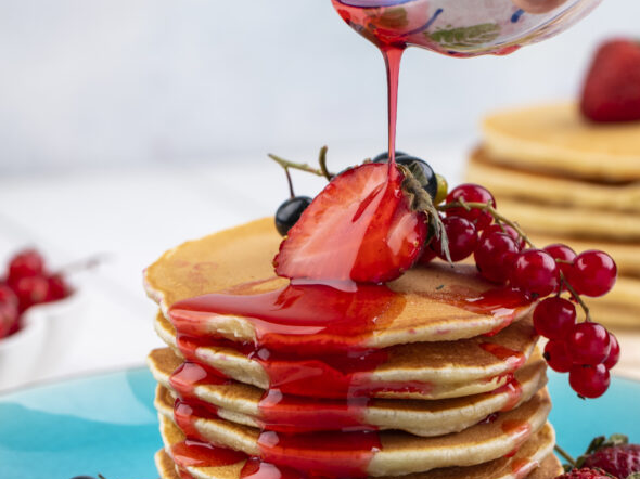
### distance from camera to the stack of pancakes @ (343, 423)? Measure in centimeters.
47.1 cm

